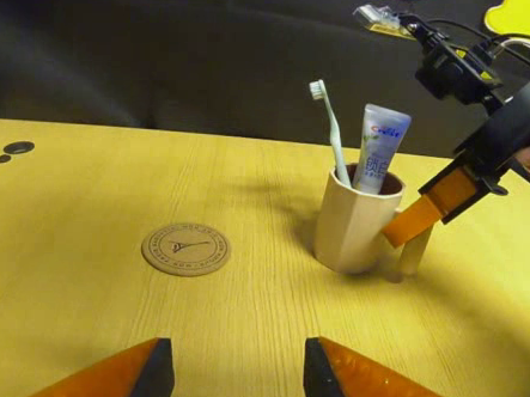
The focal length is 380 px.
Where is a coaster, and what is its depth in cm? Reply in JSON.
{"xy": [186, 249], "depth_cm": 38.6}
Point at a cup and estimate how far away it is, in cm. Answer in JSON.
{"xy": [357, 219], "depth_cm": 34.5}
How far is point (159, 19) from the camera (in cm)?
55.0
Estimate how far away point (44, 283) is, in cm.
30.8
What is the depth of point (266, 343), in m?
0.281
